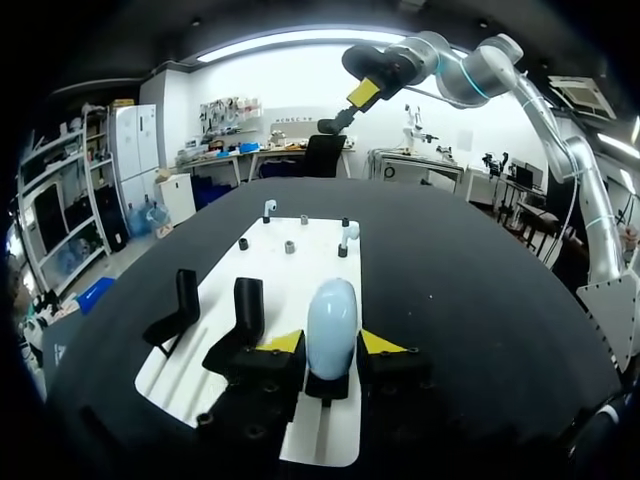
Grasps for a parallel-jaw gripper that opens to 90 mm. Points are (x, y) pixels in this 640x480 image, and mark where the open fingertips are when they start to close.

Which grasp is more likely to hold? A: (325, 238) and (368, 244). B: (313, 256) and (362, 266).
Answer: A

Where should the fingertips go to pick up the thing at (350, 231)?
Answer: [[334, 240], [357, 244]]

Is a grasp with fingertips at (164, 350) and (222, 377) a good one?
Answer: No

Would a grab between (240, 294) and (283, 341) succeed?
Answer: Yes

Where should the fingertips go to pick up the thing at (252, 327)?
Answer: [[224, 319], [278, 328]]

